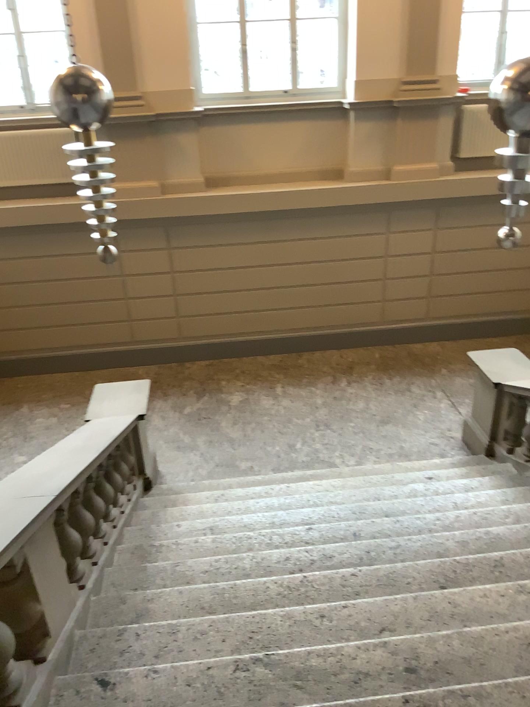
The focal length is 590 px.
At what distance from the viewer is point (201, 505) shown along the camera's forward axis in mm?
4559

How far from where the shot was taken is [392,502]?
14.2 ft

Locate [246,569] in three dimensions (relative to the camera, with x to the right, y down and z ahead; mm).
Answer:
(-105, 1287, 3387)

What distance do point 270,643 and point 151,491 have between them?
2554 mm

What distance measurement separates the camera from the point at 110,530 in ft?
12.9

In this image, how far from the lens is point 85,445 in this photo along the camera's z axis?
11.6ft

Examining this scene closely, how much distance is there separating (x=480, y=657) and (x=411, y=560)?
36.6 inches

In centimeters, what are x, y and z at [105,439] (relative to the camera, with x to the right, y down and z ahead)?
(-100, 59, 370)

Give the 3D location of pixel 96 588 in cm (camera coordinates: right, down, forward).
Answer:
(-93, 135, 326)

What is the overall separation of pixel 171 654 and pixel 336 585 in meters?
0.95

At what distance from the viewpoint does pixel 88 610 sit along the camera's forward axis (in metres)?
3.00

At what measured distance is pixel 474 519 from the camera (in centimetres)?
386

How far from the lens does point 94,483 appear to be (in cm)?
350

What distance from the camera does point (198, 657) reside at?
2.49 m

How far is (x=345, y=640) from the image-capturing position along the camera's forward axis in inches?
100
